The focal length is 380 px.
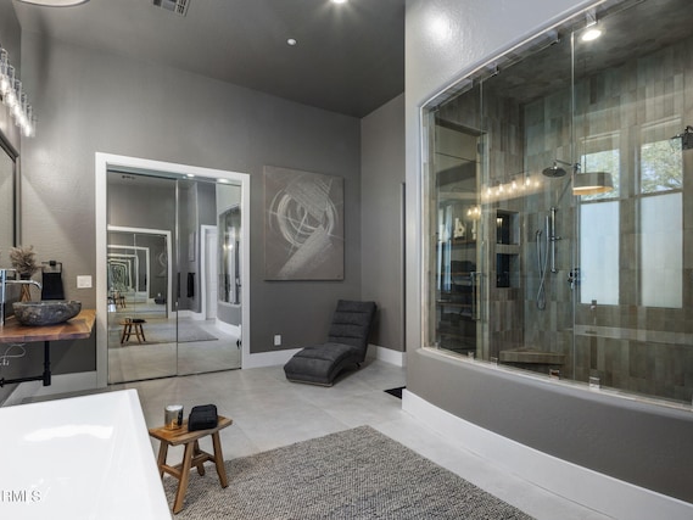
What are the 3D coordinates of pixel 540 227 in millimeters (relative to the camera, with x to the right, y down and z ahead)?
(2005, -341, 3968)

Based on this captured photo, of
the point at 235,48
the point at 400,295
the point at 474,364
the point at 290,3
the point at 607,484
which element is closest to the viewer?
the point at 607,484

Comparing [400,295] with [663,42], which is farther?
[400,295]

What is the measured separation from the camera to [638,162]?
3.37 metres

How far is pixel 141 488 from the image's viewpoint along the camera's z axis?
89 centimetres

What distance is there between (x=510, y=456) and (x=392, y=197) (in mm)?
3410

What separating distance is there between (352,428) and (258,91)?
4036 millimetres

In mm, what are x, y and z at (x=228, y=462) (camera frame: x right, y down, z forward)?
(-736, 1258, 2367)

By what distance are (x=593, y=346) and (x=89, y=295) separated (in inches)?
185

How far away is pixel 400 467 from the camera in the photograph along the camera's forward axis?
2.31m

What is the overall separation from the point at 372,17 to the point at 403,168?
1.83 meters

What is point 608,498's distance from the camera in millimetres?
1829

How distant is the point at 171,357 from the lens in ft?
14.2

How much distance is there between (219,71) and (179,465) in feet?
13.0

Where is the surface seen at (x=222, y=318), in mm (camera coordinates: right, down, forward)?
(-1497, 703, 4578)

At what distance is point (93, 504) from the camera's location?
1.13 metres

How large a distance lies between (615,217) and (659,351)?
119cm

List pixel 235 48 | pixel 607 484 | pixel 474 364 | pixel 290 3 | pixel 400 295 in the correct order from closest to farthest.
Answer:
pixel 607 484
pixel 474 364
pixel 290 3
pixel 235 48
pixel 400 295

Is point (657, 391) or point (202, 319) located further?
point (202, 319)

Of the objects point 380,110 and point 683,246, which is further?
point 380,110

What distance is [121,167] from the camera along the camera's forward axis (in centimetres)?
397

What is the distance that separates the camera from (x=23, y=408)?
4.15ft

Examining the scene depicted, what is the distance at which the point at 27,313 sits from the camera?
7.81 ft
